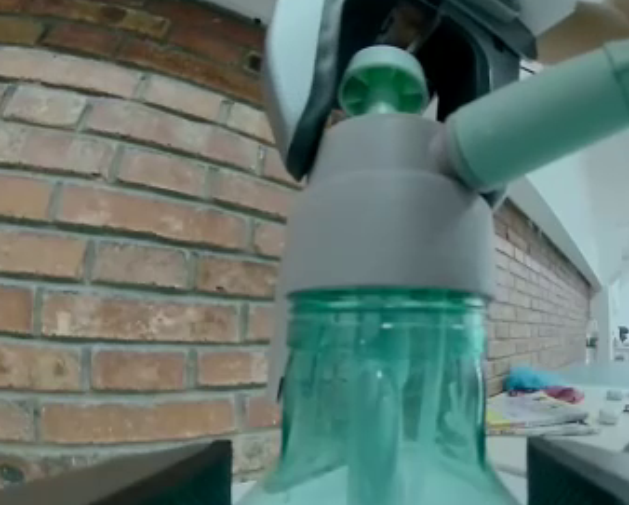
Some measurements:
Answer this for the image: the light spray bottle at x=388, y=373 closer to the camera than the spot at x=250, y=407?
yes
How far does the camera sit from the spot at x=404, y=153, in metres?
0.07 metres
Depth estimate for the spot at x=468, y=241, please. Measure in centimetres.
7 centimetres
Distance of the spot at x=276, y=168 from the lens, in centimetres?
43 centimetres
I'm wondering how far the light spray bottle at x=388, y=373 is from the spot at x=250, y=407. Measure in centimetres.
34 centimetres
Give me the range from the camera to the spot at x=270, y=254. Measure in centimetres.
40 centimetres
